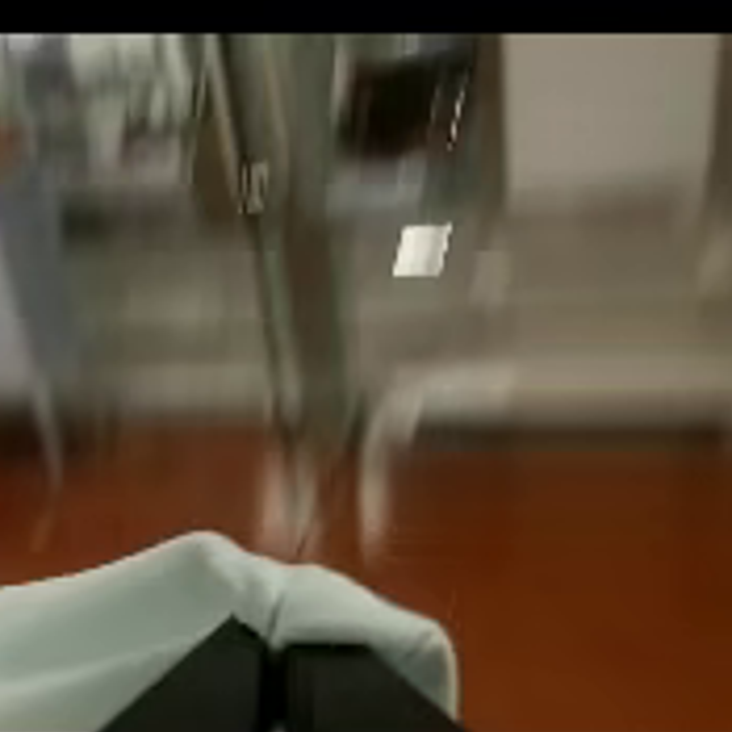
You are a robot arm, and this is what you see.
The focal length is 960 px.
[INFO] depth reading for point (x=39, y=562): 2.6 metres
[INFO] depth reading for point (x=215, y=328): 3.1 metres
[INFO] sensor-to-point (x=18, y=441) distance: 3.1 metres
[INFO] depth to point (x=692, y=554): 2.5 metres
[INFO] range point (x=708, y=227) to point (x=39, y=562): 2.1 metres
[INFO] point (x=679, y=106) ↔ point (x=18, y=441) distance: 2.2 metres
